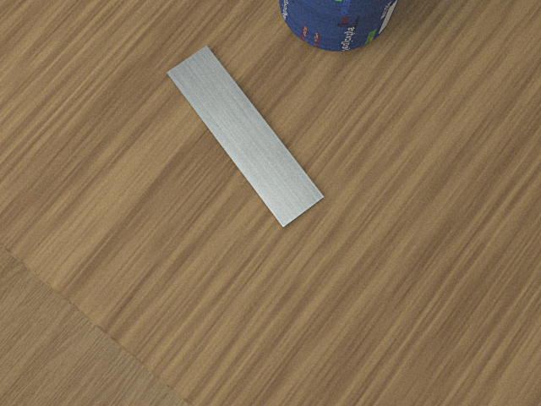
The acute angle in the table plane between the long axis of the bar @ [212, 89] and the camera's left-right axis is 53°.
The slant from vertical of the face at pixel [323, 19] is 0°.
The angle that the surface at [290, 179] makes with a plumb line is 90°.
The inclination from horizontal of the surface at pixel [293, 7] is 90°.
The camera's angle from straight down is 10°.
